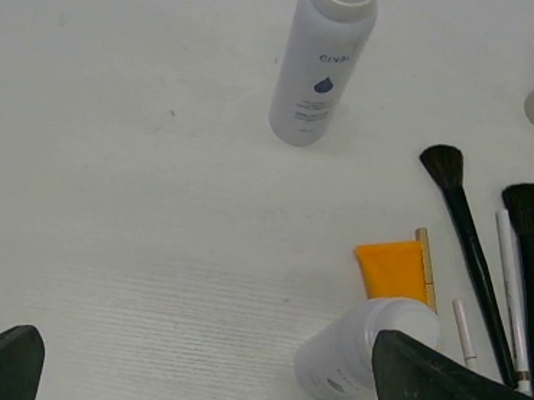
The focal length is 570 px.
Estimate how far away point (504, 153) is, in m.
0.41
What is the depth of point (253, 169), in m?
0.40
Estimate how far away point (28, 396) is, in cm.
14.0
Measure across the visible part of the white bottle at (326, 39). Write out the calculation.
Actual span ~ 3.9 cm
Opposite edges: (293, 24), (359, 54)
Span in pixels = sqrt((359 - 293)**2 + (54 - 24)**2) = 72 px
